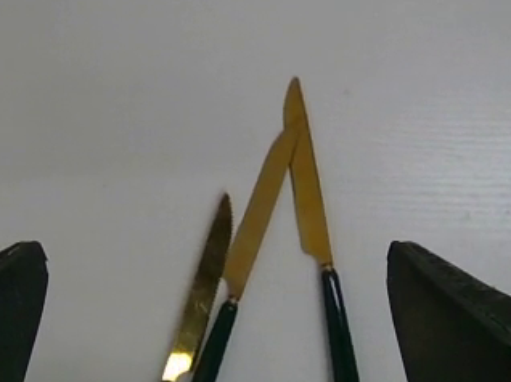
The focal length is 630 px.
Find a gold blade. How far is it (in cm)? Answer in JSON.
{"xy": [312, 222], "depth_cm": 36.3}
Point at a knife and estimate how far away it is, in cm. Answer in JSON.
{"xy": [196, 307], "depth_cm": 36.2}
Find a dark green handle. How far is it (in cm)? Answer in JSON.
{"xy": [204, 377], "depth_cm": 35.2}
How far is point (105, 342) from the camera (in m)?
0.366
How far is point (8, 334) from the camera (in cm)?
12.7
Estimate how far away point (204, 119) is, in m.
0.379
